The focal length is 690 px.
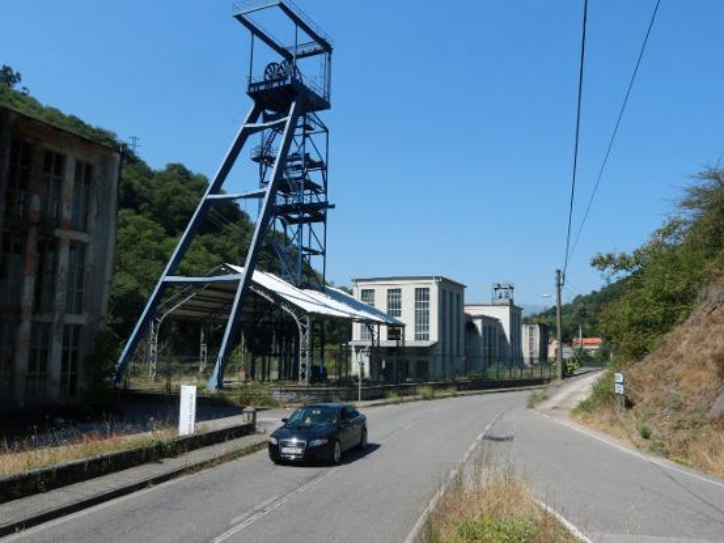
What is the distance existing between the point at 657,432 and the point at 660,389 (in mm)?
3733

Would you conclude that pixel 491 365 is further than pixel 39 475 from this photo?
Yes

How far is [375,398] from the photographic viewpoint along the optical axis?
39.2 metres

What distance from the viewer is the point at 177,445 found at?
16221 mm

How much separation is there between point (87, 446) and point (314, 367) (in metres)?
26.2

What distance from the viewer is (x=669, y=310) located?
30884 mm

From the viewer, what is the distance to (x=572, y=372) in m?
69.9

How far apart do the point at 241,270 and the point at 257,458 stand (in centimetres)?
1997

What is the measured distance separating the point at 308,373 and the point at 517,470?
21.5 meters

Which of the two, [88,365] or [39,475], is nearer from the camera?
[39,475]

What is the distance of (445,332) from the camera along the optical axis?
73149 mm

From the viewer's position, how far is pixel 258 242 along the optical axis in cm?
3530

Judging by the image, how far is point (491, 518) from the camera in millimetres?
7894

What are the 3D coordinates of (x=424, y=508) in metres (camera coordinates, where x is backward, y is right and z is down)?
(-10.65, 0.96, 3.64)

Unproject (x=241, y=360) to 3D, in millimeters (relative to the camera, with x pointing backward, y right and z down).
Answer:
(-52623, -9204, 6795)

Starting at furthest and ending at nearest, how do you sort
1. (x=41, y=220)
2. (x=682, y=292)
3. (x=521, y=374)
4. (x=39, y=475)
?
(x=521, y=374) → (x=682, y=292) → (x=41, y=220) → (x=39, y=475)

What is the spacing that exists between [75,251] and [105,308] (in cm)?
227

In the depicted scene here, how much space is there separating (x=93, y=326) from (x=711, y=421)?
19.8m

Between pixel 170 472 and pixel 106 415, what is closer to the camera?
pixel 170 472

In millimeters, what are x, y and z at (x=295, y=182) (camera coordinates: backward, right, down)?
(-43948, -4258, -5667)

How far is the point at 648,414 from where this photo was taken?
22.1 metres

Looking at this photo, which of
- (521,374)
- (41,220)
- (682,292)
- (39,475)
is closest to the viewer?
(39,475)

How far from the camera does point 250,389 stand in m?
33.3
